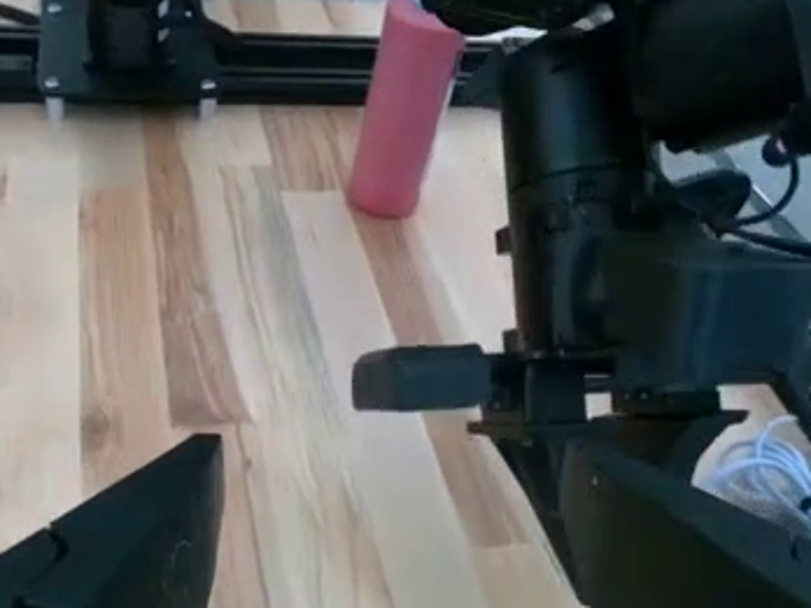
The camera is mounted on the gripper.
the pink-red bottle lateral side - Right.
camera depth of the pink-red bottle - 425 mm.
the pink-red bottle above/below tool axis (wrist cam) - 58 mm up.
